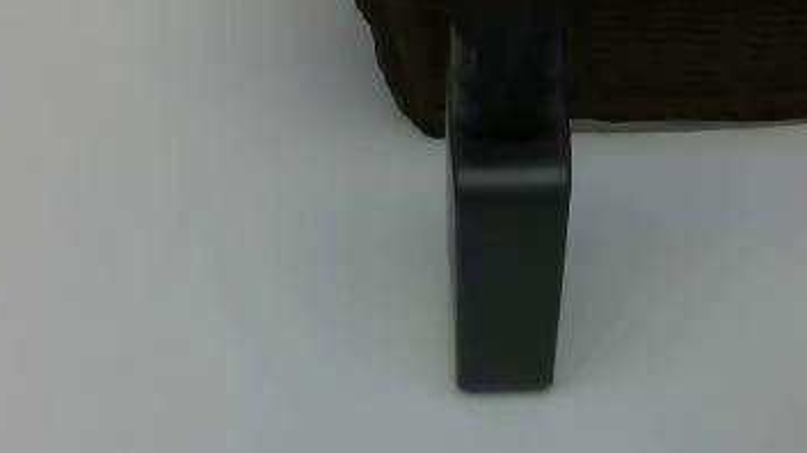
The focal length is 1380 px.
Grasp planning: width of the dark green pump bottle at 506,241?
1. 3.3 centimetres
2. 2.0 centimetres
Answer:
1.
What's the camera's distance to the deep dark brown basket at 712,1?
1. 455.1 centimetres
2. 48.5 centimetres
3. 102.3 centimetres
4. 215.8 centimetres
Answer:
2.
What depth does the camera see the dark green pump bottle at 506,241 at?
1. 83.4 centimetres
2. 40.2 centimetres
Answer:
2.
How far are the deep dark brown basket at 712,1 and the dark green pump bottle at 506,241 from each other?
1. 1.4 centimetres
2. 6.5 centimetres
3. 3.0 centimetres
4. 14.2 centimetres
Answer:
4.
